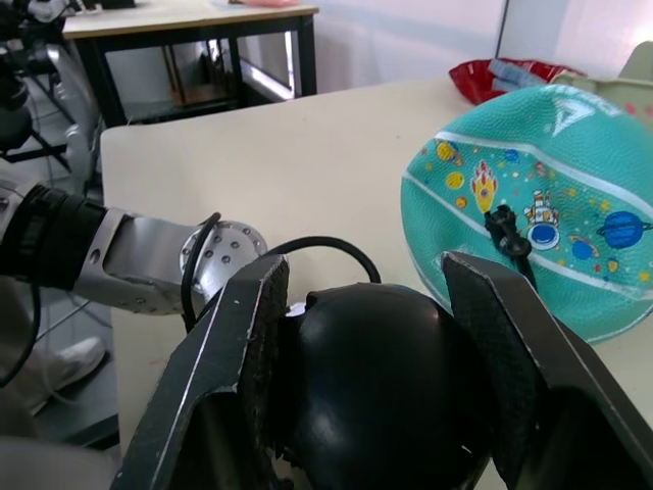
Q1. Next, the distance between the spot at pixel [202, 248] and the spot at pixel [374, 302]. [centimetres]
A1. It's about 18.8 centimetres.

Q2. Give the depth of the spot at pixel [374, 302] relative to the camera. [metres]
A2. Looks like 0.082 metres.

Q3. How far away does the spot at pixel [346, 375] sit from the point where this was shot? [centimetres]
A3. I'd estimate 7.0 centimetres.

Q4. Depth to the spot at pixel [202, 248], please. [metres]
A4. Estimated at 0.248 metres.

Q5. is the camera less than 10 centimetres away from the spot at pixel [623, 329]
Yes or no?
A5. no

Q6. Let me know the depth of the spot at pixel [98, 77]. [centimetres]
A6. About 120.1 centimetres.

